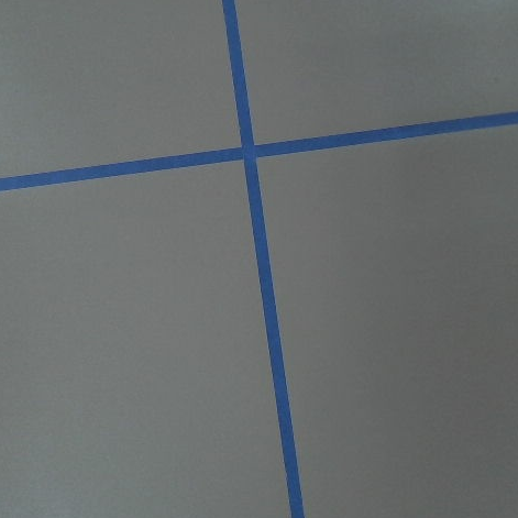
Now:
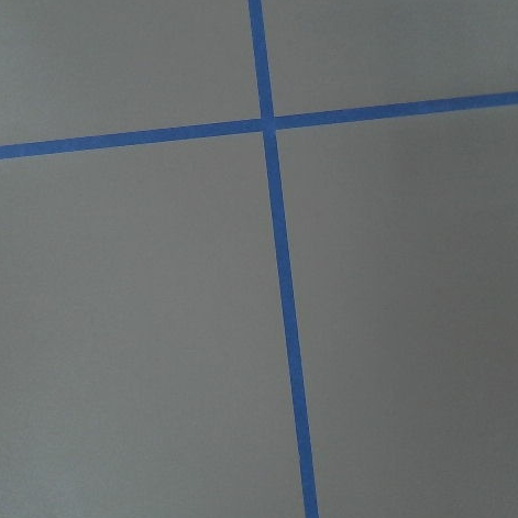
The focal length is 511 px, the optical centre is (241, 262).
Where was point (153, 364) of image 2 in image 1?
[143, 386]
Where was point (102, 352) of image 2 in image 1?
[94, 375]
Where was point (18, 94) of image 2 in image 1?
[9, 129]
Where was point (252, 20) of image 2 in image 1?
[231, 54]
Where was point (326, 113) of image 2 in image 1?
[304, 141]
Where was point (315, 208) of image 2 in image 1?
[295, 231]
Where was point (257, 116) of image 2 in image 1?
[238, 145]
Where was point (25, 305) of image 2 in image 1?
[19, 331]
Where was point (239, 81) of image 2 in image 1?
[220, 113]
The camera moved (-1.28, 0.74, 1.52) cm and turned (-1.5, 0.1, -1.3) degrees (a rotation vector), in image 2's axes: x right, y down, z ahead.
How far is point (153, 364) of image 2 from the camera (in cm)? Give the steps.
In image 1: (143, 386)
Lens distortion: small
Without the rotation = (143, 386) rotated by (1.5, -0.1, 1.3) degrees = (140, 370)
Parallax in x = 140 − 153 = -13 px
Pixels from centre = 140 − 241 = -101 px
Depth = (focal length × move right − pixels from centre × move ahead) / parallax = (511 × (-1.28) − (-101) × 1.52) / (-13) = (-654.08 − (-153.52)) / (-13) = -500.56 / (-13) = 38.5 cm
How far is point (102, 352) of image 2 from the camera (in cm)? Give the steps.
In image 1: (94, 375)
Lens distortion: small
Without the rotation = (94, 375) rotated by (1.5, -0.1, 1.3) degrees = (91, 358)
Parallax in x = 91 − 102 = -11 px
Pixels from centre = 91 − 241 = -150 px
Depth = (focal length × move right − pixels from centre × move ahead) / parallax = (511 × (-1.28) − (-150) × 1.52) / (-11) = (-654.08 − (-228)) / (-11) = -426.08 / (-11) = 38.7 cm
